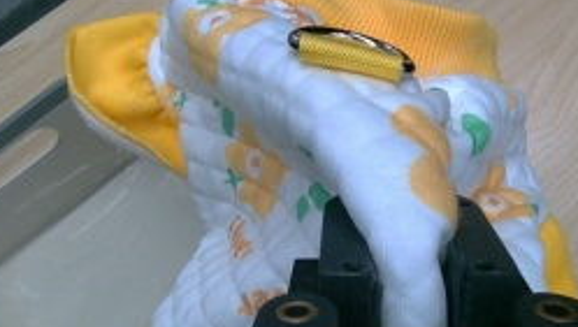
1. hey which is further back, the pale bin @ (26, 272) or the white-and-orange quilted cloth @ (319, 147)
The pale bin.
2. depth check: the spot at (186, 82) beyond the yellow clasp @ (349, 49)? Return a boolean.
True
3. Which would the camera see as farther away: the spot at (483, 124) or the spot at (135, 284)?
The spot at (135, 284).
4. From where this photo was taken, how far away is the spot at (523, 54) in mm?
365 mm.
